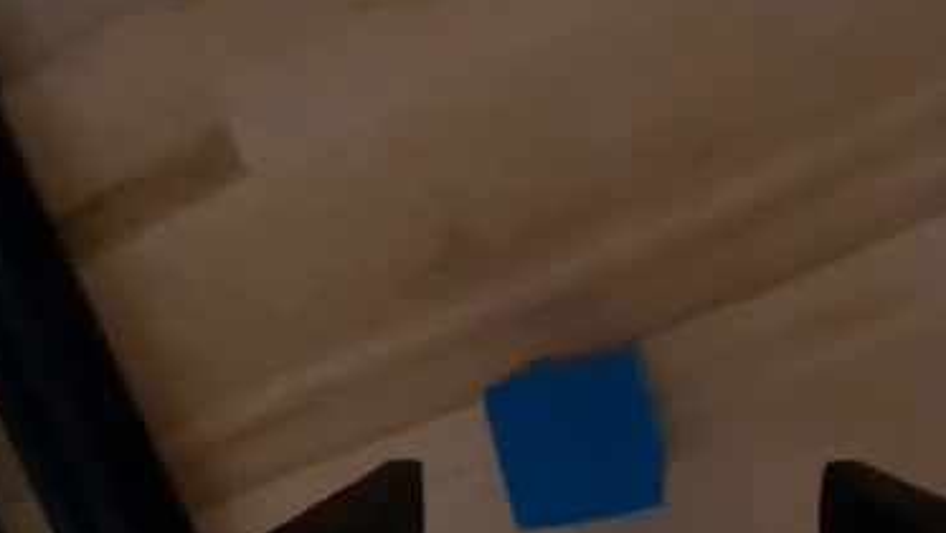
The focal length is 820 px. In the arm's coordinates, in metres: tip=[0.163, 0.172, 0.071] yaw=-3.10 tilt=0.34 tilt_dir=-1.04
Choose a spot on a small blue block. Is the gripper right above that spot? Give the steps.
Small blue block: pixel (576, 437)
Where the gripper would land: (651, 444)
Error right in the image ≈ -0.014 m
Error up in the image ≈ 0.002 m
Image right, in the arm's axes = (cos(yaw), sin(yaw)) = (cos(-3.10), sin(-3.10)) = (-0.999, -0.042)
Image up, in the arm's axes = (-sin(yaw), cos(yaw)) = (0.042, -0.999)
Move = error right * image right + error up * image up = -0.014 * (-0.999, -0.042) + 0.002 * (0.042, -0.999) = (0.014, -0.001) m
New position = tip + move = (0.163, 0.172) + (0.014, -0.001) = (0.177, 0.171) m
Distance to move = sqrt(0.014^2 + (-0.001)^2) = 0.014 m
Lined up (within 0.02 m)? 0.014 < 0.02, so yes
